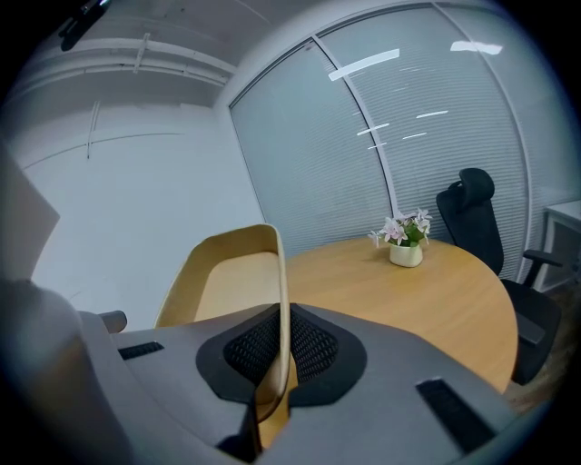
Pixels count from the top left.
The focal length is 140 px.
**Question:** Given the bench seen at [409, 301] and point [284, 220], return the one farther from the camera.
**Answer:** Point [284, 220].

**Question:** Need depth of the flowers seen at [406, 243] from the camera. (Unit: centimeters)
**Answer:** 38.0 cm.

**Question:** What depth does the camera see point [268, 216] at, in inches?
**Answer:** 48.8 in.

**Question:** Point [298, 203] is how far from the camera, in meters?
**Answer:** 1.043 m.

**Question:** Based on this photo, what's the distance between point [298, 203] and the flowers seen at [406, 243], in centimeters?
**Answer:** 78.7 cm.

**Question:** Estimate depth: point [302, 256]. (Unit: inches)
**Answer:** 33.4 in.

